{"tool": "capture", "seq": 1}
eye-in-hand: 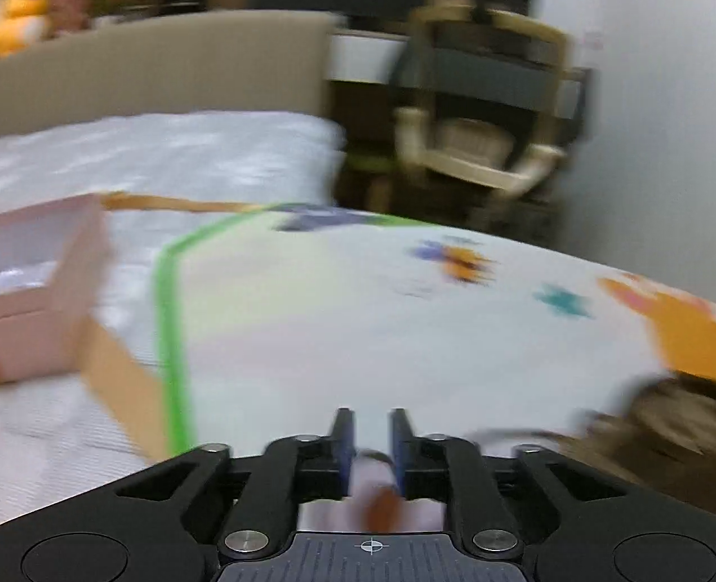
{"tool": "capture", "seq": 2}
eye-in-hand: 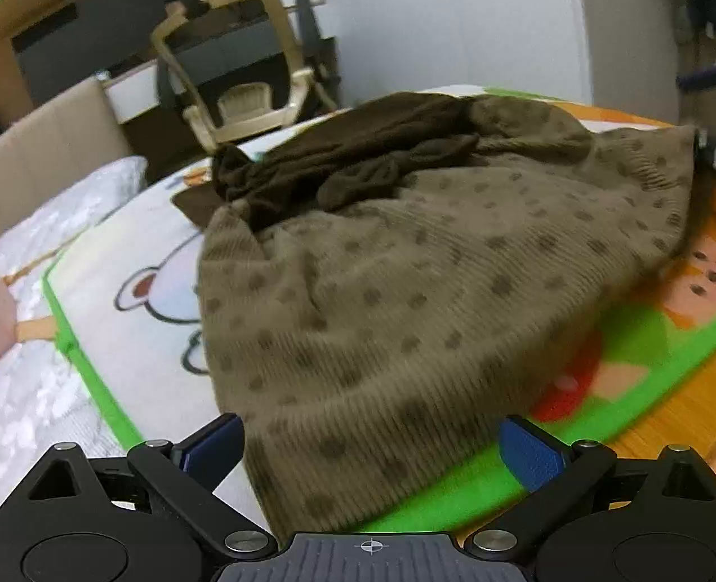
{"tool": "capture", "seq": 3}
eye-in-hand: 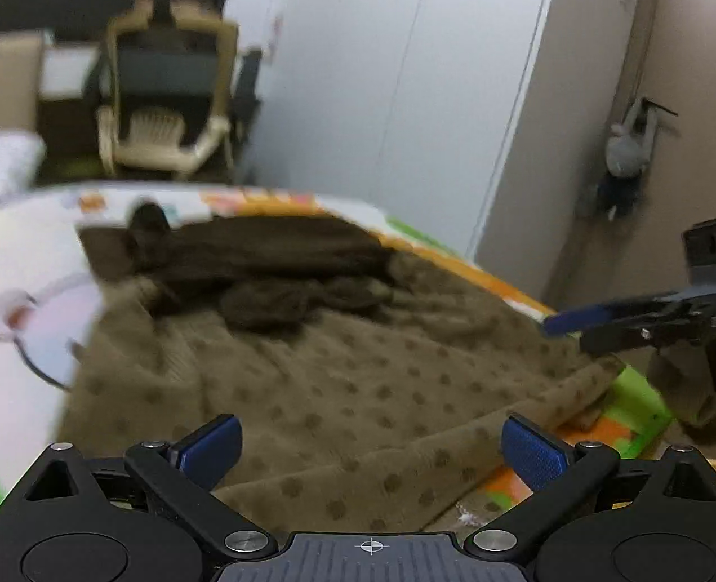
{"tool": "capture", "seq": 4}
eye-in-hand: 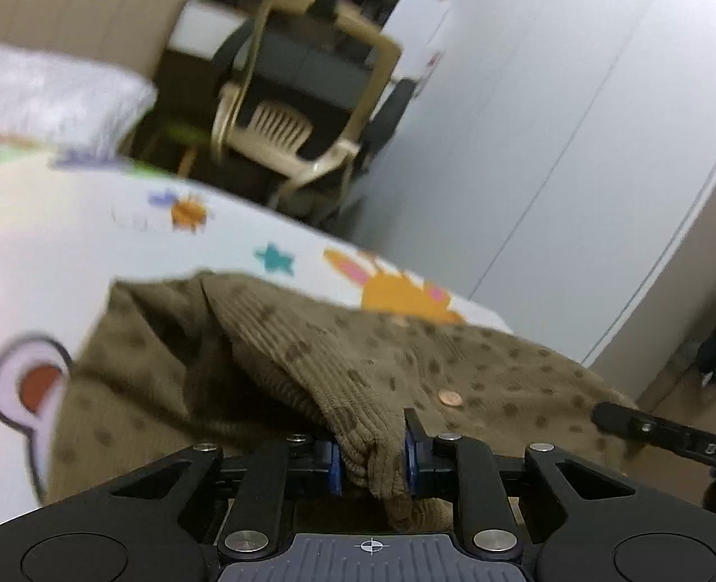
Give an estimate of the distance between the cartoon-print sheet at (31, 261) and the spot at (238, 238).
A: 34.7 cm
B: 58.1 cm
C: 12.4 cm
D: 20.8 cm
D
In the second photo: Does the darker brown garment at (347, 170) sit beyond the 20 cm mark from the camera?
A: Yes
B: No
A
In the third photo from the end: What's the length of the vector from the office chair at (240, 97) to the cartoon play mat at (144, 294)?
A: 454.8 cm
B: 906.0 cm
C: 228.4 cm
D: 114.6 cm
D
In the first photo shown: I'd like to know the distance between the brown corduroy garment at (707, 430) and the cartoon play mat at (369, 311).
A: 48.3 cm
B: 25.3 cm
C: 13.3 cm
B
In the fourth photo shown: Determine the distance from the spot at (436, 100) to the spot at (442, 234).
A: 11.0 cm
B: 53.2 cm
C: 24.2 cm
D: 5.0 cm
B
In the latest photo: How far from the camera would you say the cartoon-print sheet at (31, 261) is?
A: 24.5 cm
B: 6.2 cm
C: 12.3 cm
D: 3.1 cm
A
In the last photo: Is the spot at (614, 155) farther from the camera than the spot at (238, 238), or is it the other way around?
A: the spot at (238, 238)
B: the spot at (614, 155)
B
